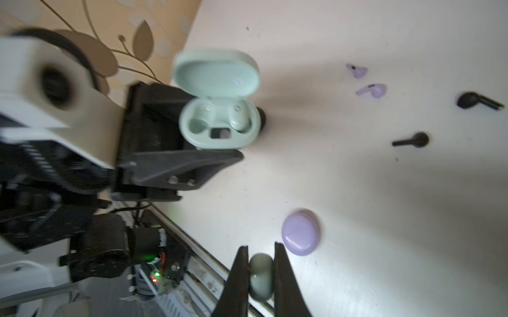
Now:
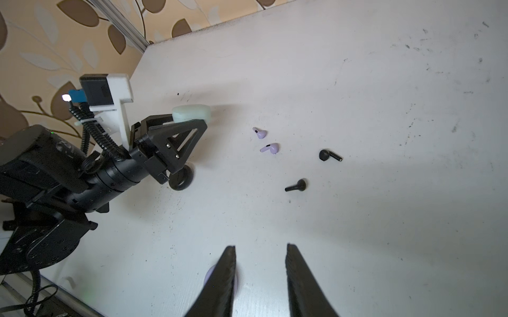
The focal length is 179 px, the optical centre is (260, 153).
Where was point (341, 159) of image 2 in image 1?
[501, 107]
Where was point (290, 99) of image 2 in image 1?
[410, 22]
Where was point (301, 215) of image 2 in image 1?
[414, 178]
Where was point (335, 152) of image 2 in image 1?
[489, 97]
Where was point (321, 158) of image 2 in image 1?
[460, 104]
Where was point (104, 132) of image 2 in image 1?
moved
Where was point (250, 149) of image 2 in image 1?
[341, 91]
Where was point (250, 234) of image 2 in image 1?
[336, 190]
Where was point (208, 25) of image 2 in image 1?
out of view
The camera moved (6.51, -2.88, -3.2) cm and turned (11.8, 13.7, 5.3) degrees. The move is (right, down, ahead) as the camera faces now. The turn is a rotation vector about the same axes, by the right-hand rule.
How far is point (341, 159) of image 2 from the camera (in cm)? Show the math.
Match in image 1: (501, 107)
Lens distortion: small
Without the rotation = (501, 107) rotated by (-11.8, -13.7, -5.3) degrees = (401, 136)
Disparity in x = 401 - 341 = 60 px
Pixels from centre = 401 - 260 = 141 px
Depth = (focal length * move right - pixels from centre * move ahead) / disparity = (179 * 6.51 - 141 * (-3.2)) / 60 = (1165.29 - (-451.2)) / 60 = 1616.49 / 60 = 26.9 cm
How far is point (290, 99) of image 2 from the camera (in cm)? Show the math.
Match in image 1: (410, 22)
Lens distortion: small, but non-square pixels can throw off triangulation
Depth ~ 34.5 cm
